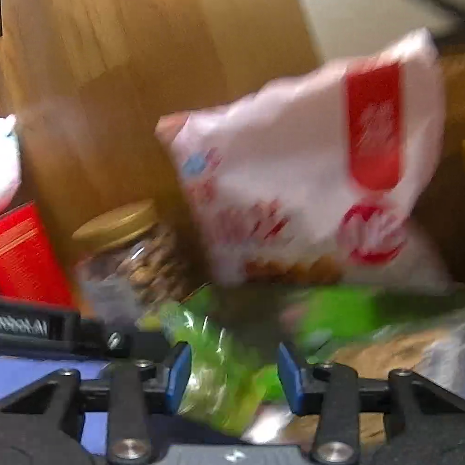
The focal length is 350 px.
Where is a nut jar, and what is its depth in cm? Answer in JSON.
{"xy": [129, 269], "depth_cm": 31.5}
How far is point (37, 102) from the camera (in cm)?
37.7
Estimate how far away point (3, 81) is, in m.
0.384
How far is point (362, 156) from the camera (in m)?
0.214
